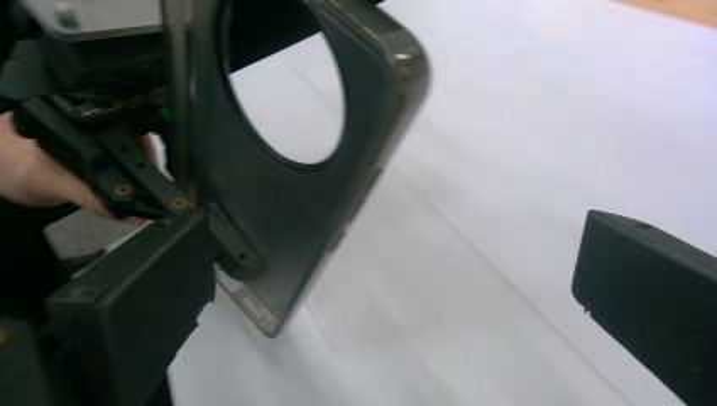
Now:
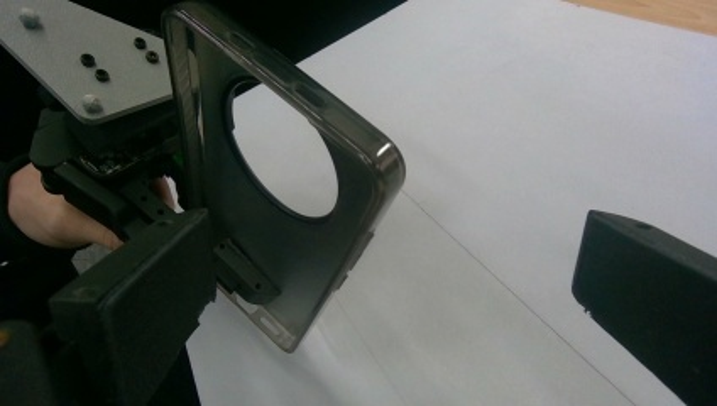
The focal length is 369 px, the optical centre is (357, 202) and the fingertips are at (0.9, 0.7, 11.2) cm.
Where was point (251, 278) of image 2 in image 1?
[235, 247]
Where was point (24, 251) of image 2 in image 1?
out of view
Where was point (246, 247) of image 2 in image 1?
[232, 212]
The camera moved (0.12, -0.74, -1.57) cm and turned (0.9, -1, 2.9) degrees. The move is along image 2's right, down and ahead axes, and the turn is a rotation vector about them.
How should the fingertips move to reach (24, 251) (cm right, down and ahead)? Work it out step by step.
In image 1: out of view, so can't triangulate
Estimated depth ≈ 23.1 cm
Right of the camera ≈ -21.1 cm
Down from the camera ≈ 3.1 cm
Offset = (right, down, depth) - fingertips = (-21.1, 3.1, 23.1) - (0.9, 0.7, 11.2) = (-22.0, 2.4, 11.9) cm
Between the fingers? no
